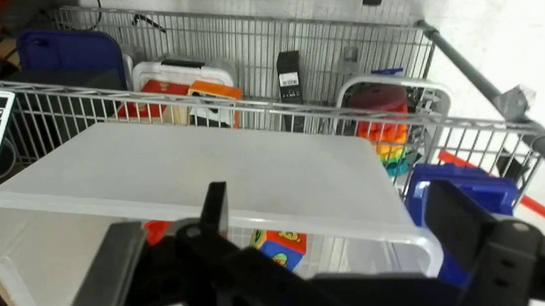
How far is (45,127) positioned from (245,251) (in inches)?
27.39

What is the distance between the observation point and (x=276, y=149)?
1.754ft

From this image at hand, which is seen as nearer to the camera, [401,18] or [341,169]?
[341,169]

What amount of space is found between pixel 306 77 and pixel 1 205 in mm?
874

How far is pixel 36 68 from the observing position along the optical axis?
0.999 m

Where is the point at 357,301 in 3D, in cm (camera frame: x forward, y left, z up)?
(8.7, -2.0, -3.5)

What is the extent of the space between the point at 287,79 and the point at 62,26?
72.5 cm

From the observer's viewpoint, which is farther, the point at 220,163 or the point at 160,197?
the point at 220,163

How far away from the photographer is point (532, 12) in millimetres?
1025

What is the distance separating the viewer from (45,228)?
1.785 feet

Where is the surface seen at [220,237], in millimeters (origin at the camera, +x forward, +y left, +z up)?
(112, 16, -26)

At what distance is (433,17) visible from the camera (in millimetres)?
1054

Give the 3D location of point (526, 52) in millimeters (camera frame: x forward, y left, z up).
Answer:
(1080, -733, 290)

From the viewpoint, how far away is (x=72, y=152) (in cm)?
51.9

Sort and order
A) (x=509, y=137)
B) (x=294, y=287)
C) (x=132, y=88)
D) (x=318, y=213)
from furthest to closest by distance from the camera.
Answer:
(x=132, y=88) > (x=509, y=137) > (x=318, y=213) > (x=294, y=287)

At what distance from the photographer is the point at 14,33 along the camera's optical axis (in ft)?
3.263

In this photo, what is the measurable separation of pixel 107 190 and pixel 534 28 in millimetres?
1179

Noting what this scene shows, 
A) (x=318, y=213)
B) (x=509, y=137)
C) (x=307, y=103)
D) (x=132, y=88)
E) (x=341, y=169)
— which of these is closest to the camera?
(x=318, y=213)

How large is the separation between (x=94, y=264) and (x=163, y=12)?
3.671 ft

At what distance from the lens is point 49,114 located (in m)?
0.635

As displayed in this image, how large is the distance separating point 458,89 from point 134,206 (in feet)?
3.415

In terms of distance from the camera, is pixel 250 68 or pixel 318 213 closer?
pixel 318 213

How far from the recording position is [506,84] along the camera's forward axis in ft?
3.708
